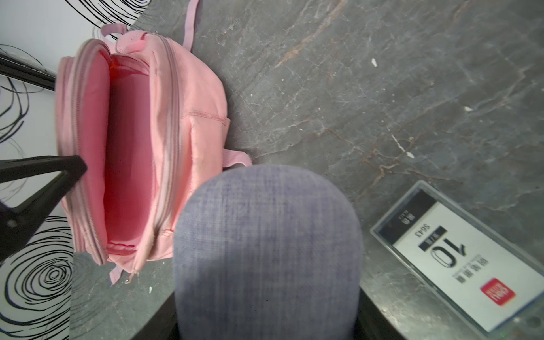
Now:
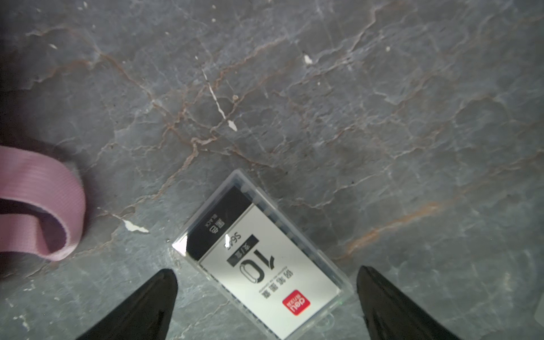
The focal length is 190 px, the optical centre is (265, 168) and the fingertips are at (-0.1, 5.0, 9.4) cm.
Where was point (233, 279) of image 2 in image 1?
[424, 261]
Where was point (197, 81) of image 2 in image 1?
[383, 133]
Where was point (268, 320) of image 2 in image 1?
[467, 307]
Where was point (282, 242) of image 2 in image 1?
[471, 233]
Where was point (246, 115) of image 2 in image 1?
[421, 147]
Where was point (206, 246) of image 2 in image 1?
[399, 233]
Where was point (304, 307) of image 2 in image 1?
[508, 298]
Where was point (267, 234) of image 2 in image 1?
[454, 226]
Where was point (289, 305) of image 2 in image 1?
[489, 293]
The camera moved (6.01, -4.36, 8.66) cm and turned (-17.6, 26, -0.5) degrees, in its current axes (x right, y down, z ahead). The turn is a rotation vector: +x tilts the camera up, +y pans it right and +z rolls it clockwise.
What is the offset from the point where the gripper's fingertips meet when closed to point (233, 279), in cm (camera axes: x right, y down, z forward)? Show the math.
In image 1: (424, 261)
Lens distortion: small
Without the rotation = (424, 261) rotated by (17.6, -26, 0.5) degrees = (305, 185)
Parallax in y = 185 − 279 = -94 px
Pixels from centre = 185 − 168 = 17 px
Depth = (focal length × move down − pixels from centre × move ahead) ÷ parallax = (190 × (-4.36) − 17 × 8.66) ÷ (-94) = (-828.4 − 147.22) ÷ (-94) = -975.62 ÷ (-94) = 10.4 cm
Right of the camera ≈ -1.8 cm
Down from the camera ≈ 5.7 cm
From the fingertips = (right, down, depth) − fingertips = (-1.8, 5.7, 10.4) − (-0.1, 5.0, 9.4) = (-1.7, 0.7, 1.0) cm
Would the fingertips close on that exact spot? maybe
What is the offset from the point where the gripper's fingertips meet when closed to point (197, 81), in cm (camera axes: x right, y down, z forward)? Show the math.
In image 1: (383, 133)
Lens distortion: small
Without the rotation = (383, 133) rotated by (17.6, -26, 0.5) degrees = (290, 78)
Parallax in x = 290 − 197 = 93 px
Pixels from centre = 290 − 265 = 25 px
Depth = (focal length × move right − pixels from centre × move ahead) ÷ parallax = (190 × 6.01 − 25 × 8.66) ÷ 93 = (1141.9 − 216.5) ÷ 93 = 925.4 ÷ 93 = 10.0 cm
Right of the camera ≈ -3.6 cm
Down from the camera ≈ -4.3 cm
From the fingertips = (right, down, depth) − fingertips = (-3.6, -4.3, 10.0) − (-0.1, 5.0, 9.4) = (-3.5, -9.3, 0.6) cm
Would the fingertips close on that exact spot? no
